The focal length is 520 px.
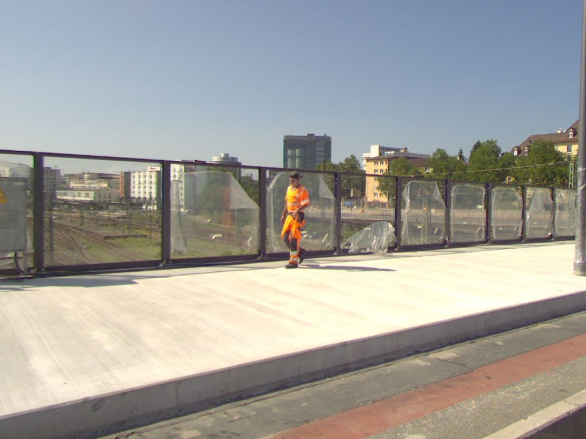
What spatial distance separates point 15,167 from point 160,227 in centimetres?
237

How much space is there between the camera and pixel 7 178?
7.69m

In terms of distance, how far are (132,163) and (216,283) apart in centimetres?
281

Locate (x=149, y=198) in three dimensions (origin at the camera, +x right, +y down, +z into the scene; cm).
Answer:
(-248, -36, 943)

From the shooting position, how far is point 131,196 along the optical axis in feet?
30.4

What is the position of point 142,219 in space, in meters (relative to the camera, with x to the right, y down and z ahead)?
(-2.58, -0.01, 9.37)

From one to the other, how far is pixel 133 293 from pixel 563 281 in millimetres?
6933

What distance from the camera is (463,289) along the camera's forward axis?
25.8 feet

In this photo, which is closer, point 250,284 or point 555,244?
point 250,284

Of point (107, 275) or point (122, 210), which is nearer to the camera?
point (107, 275)

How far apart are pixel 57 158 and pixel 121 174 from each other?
101cm

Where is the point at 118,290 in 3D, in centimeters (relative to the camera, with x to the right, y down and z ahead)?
(-234, 92, 737)

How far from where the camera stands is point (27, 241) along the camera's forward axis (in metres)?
7.89

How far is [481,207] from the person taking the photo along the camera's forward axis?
49.5ft

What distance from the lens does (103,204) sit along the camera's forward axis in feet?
29.3

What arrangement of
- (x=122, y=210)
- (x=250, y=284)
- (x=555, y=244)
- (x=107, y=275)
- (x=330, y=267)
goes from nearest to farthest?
(x=250, y=284) < (x=107, y=275) < (x=122, y=210) < (x=330, y=267) < (x=555, y=244)

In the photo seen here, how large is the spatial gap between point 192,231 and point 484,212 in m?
9.20

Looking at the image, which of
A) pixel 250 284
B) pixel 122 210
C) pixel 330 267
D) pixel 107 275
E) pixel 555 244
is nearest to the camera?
pixel 250 284

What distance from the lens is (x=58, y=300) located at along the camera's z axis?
6626 mm

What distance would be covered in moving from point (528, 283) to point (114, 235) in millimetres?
6981

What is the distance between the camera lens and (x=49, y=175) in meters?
8.44

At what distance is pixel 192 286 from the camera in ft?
25.1
